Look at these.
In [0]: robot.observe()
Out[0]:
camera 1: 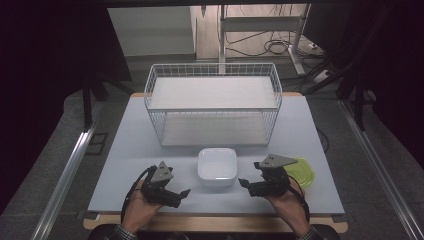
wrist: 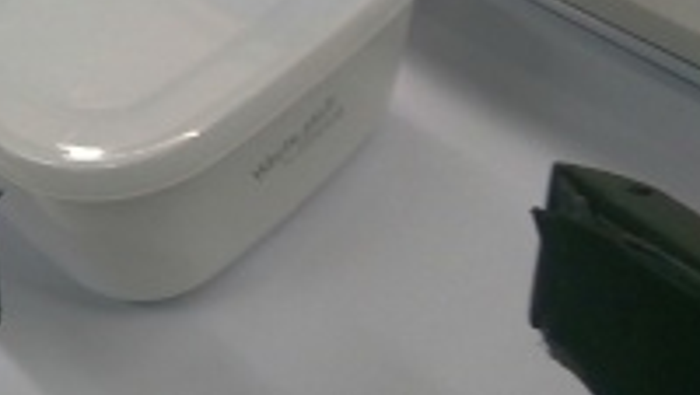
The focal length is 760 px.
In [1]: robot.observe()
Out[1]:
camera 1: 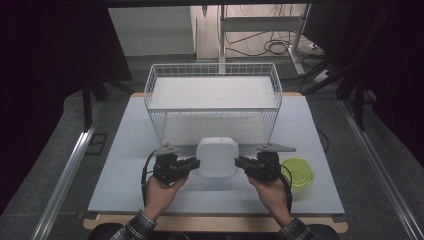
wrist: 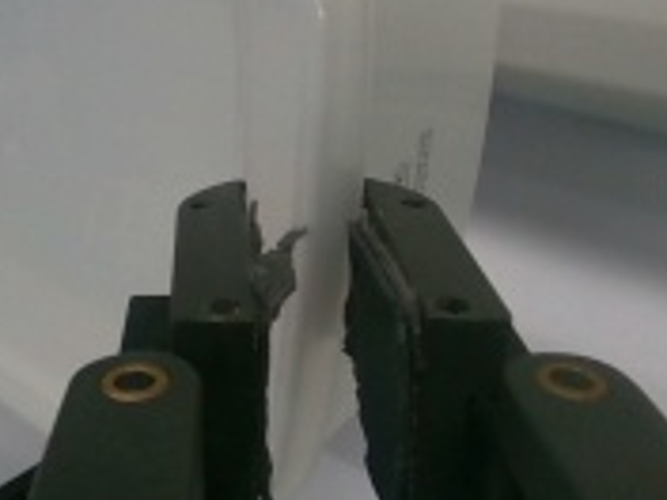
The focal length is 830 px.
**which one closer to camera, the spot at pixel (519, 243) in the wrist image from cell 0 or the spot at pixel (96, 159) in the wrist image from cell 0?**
the spot at pixel (96, 159) in the wrist image from cell 0

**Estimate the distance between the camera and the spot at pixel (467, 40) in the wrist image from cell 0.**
approx. 9.3 inches

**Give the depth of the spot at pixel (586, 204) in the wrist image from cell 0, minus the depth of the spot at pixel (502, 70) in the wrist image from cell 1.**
-5.8 inches

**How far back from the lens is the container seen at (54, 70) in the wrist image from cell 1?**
approx. 5.6 inches

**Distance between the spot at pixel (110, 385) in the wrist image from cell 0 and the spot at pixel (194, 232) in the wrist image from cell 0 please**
approx. 1.7 inches

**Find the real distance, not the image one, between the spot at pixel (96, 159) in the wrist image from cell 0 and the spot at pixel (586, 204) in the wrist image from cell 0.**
approx. 3.0 inches

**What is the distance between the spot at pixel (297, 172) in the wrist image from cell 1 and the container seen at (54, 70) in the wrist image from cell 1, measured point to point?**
approx. 2.6 inches

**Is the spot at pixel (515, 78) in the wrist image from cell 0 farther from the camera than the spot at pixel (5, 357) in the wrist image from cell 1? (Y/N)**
Y

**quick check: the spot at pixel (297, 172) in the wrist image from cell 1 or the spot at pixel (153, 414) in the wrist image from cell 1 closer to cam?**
the spot at pixel (153, 414) in the wrist image from cell 1

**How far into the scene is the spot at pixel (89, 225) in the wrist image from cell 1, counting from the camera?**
approx. 6.1 inches

